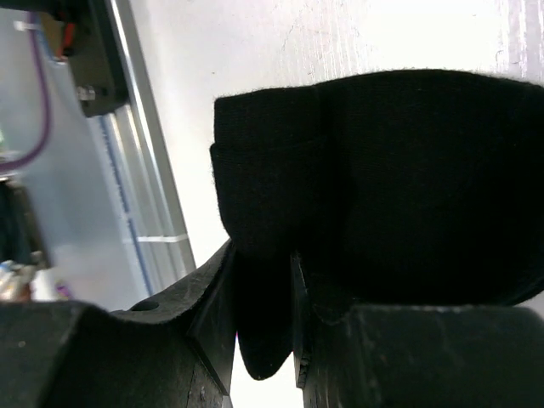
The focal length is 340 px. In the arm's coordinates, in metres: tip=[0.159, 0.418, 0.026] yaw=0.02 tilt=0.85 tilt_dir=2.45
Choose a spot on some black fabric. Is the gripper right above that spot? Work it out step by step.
Black fabric: at (401, 178)
Going straight down, the gripper lands at: (290, 231)
Gap right in the picture ~ 0.053 m
Gap up in the picture ~ 0.039 m
Picture right, in the arm's axes = (cos(yaw), sin(yaw)) = (cos(0.02), sin(0.02)) = (1.000, 0.020)
Picture up, in the arm's axes = (-sin(yaw), cos(yaw)) = (-0.020, 1.000)
Move = gap right * picture right + gap up * picture up = 0.053 * (1.000, 0.020) + 0.039 * (-0.020, 1.000) = (0.052, 0.040) m
Goal = tip + move = (0.159, 0.418) + (0.052, 0.040) = (0.211, 0.458) m
Length of the move = sqrt(0.052**2 + 0.040**2) = 0.066 m
Lined up (within 0.02 m)? 0.066 >= 0.02, so no
